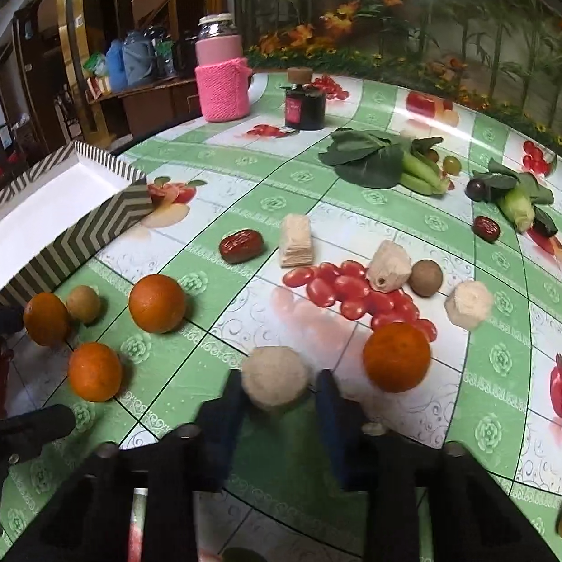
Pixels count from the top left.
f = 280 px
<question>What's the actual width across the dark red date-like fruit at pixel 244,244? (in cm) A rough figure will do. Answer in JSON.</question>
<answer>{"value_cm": 2}</answer>
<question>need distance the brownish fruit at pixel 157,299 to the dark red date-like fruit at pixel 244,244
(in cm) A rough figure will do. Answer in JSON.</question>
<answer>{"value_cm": 6}</answer>
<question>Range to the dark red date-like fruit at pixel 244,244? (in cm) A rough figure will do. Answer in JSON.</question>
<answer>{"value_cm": 17}</answer>
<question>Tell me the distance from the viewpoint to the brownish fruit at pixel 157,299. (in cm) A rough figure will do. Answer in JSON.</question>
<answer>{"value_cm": 13}</answer>
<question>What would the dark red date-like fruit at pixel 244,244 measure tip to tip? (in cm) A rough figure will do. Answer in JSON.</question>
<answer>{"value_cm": 3}</answer>
